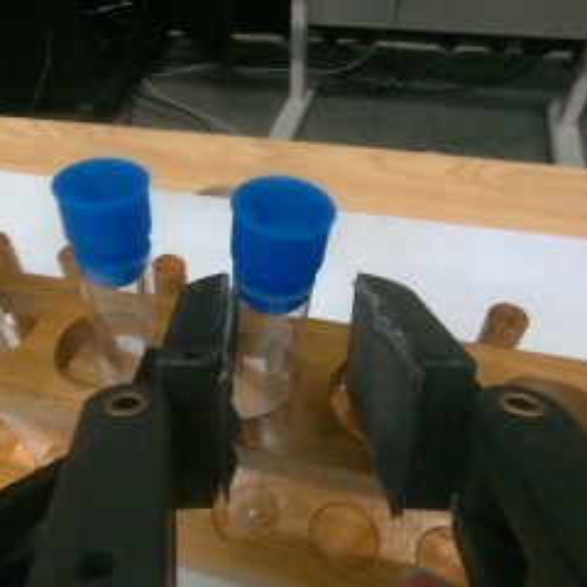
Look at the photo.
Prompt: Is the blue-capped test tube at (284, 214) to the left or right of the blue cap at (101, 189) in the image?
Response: Right

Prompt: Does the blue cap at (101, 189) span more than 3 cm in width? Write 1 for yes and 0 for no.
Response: 0

